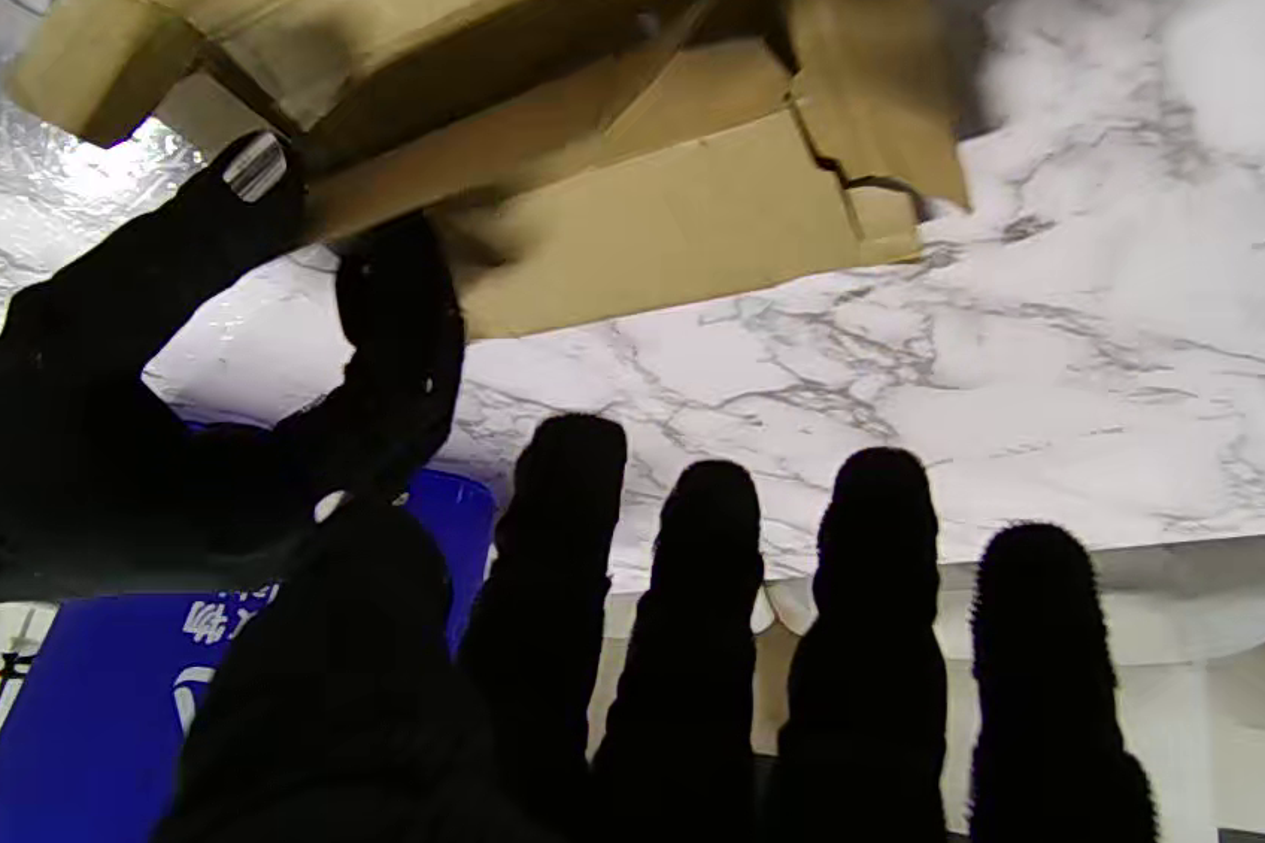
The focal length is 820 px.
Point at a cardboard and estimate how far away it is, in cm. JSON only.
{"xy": [591, 57], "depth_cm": 18.8}
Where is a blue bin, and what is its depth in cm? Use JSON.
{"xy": [67, 798], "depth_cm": 34.4}
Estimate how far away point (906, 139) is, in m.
0.18
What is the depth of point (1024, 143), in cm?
19.6
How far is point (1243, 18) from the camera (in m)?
0.16
